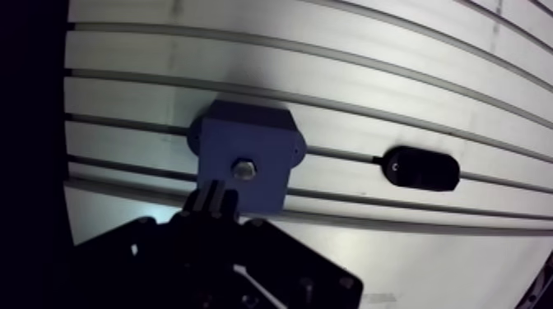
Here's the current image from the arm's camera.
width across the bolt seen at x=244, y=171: 0.7 inches
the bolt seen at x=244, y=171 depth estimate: 9.8 inches
